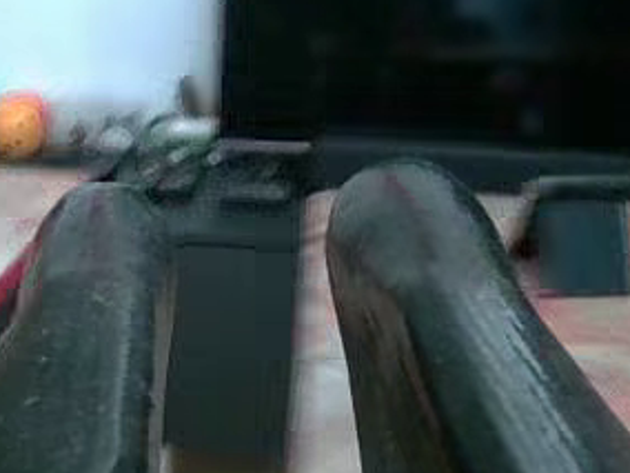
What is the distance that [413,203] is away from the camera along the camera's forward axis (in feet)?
0.310

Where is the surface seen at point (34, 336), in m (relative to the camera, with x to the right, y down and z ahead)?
(-0.023, 0.008, 0.071)

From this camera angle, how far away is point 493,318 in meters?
0.074

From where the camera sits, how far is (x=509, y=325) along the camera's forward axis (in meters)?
0.074

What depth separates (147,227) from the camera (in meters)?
0.095

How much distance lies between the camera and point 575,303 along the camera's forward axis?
0.638 metres

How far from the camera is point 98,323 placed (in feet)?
0.234

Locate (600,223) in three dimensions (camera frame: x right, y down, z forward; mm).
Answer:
(193, -10, 651)

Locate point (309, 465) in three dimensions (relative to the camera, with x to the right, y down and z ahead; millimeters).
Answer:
(-4, 104, 420)

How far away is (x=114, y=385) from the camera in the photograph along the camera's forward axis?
0.213ft

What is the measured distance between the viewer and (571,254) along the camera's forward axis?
648 millimetres

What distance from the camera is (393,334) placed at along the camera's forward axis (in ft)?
0.260
